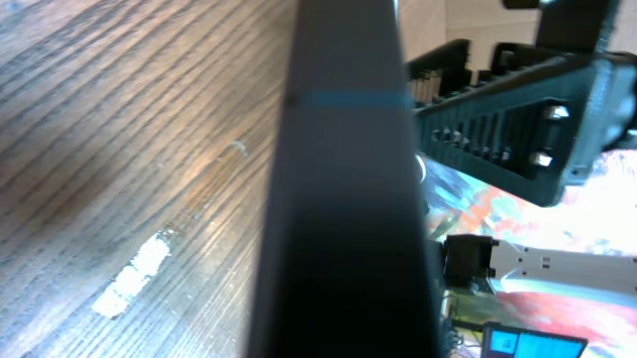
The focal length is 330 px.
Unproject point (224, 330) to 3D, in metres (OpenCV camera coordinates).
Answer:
(-0.071, 0.114, 0.245)

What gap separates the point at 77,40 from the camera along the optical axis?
0.143 metres

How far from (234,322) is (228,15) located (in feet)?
0.732

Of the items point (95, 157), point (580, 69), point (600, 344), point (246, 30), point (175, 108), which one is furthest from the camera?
point (600, 344)

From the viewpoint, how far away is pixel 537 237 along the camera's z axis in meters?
1.106

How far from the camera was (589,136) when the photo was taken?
0.435 feet

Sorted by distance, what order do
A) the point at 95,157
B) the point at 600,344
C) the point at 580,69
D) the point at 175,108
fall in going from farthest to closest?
the point at 600,344 → the point at 175,108 → the point at 95,157 → the point at 580,69

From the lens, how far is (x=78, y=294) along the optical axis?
0.155 m

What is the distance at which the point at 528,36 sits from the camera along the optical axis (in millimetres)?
746

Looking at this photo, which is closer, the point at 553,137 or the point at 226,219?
the point at 553,137

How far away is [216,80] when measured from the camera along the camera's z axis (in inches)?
8.38

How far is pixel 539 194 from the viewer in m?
0.146

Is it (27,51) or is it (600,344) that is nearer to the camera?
(27,51)

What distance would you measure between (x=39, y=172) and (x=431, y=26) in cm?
71.5

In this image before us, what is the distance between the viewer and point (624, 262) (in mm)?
391

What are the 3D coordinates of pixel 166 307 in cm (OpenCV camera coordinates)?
(-9.3, 7.8, 19.8)

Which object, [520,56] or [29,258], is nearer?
[29,258]

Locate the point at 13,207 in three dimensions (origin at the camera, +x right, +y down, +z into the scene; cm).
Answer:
(-12.3, 1.1, 13.1)

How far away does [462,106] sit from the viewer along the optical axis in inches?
5.45

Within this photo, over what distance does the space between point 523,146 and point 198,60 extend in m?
0.182

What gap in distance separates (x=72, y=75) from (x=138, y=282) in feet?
0.363

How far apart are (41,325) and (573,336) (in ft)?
7.352

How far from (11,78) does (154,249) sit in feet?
0.341
